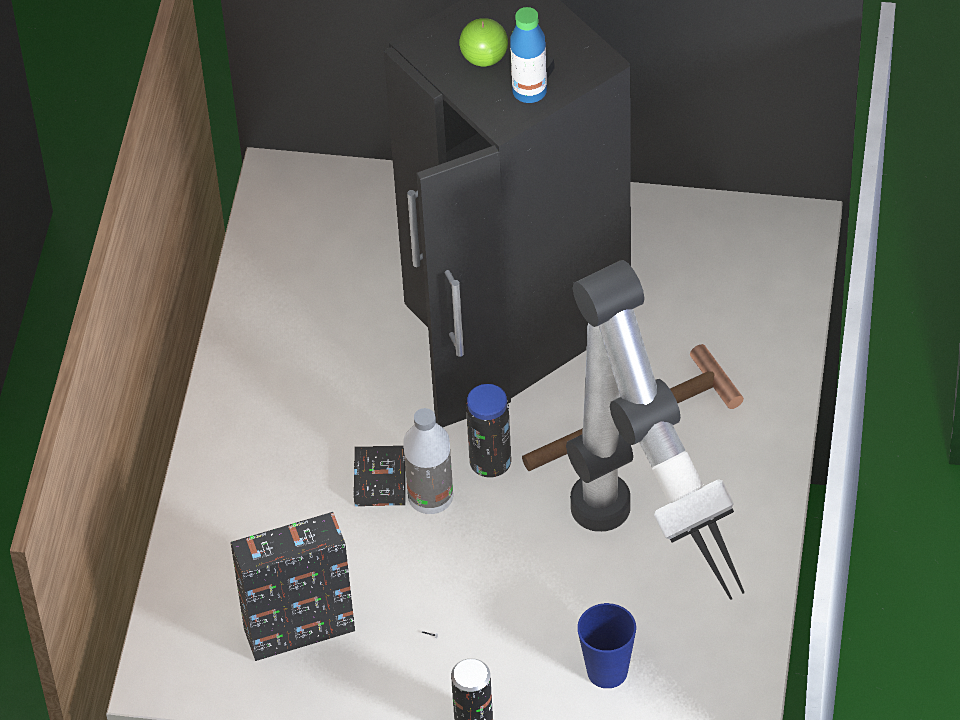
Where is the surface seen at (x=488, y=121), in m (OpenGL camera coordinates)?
(0.011, 0.322, -4.995)

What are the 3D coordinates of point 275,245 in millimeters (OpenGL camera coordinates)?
(-310, 174, -5605)

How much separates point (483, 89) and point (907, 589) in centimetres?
145.5

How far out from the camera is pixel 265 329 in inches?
216.77

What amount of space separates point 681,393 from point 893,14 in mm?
626

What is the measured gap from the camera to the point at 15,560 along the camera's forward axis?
4.810 m

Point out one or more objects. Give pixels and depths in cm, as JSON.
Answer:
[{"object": "bottle", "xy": [428, 464], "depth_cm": 519.4}]

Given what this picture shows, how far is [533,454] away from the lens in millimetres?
5316

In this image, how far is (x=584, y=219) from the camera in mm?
5224

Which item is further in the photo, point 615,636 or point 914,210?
point 914,210

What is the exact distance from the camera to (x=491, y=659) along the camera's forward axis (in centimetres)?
513.4

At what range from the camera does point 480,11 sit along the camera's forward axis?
512.0 cm

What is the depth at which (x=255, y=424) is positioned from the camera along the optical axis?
539.8 centimetres

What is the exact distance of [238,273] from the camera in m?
5.574

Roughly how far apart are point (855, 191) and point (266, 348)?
1.512m

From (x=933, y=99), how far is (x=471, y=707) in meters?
2.149

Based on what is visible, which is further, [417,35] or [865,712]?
[865,712]
